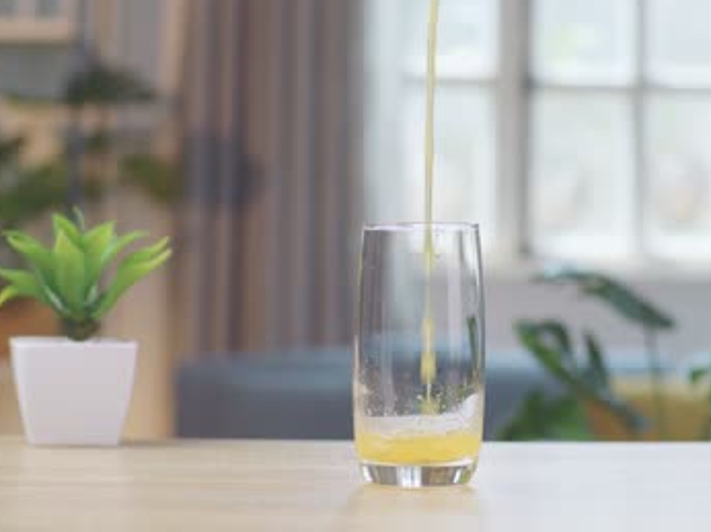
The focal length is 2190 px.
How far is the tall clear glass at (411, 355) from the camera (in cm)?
115.6
